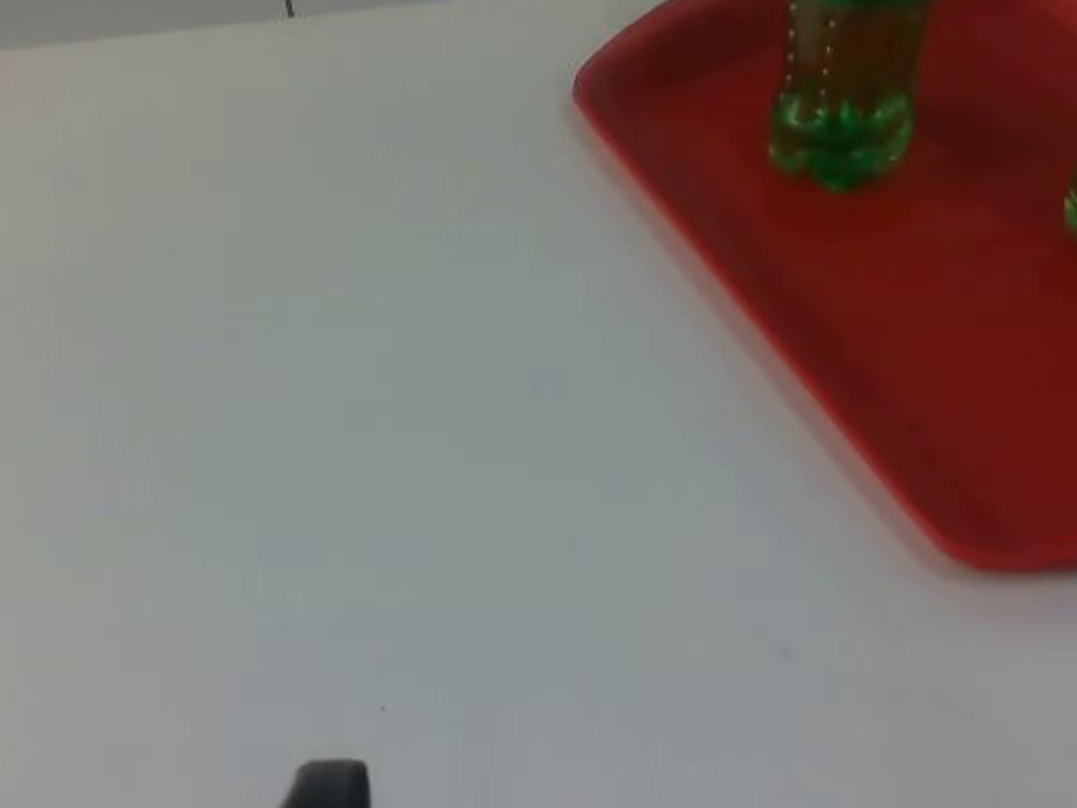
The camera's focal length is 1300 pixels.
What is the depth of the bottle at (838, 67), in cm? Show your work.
True size ≈ 5.3 cm
Edges: (786, 62), (913, 76)
Size in pixels = √((913 - 786)² + (76 - 62)²) = 128 px
Depth = focal length · true size / size in pixels = 1300 · 5.3 / 128 = 53.8 cm
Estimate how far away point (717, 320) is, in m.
0.55
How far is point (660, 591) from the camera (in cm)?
46.8
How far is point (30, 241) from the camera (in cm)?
64.2
